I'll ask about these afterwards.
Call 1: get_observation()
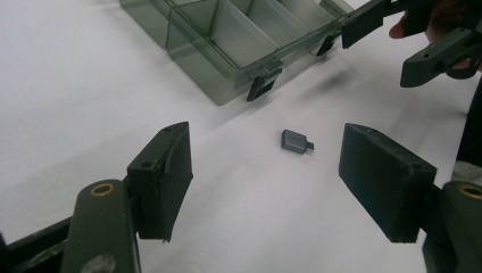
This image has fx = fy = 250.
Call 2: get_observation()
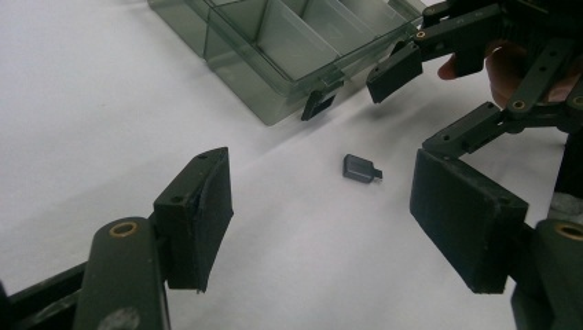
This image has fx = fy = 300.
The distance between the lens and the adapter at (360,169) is 18.8 centimetres.
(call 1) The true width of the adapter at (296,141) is 1.5 centimetres.
